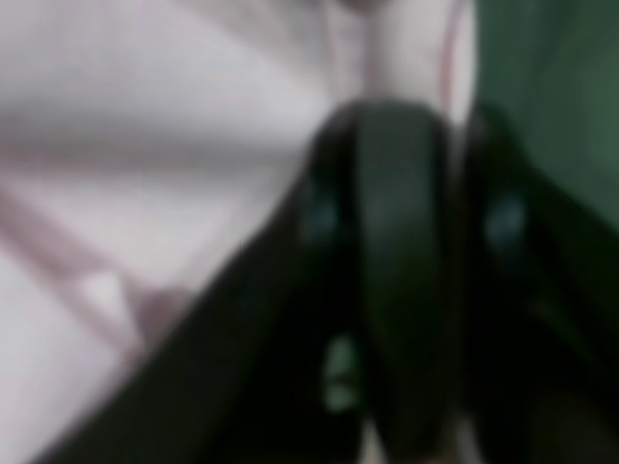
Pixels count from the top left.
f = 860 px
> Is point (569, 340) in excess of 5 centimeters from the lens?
Yep
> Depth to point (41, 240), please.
12.8 centimeters
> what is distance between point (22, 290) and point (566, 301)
7.8 centimeters
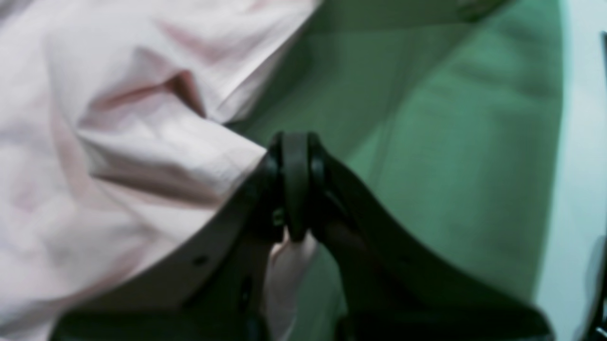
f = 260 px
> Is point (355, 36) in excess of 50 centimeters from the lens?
Nope
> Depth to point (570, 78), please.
26.4 centimeters
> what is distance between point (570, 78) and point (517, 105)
8.7 centimeters
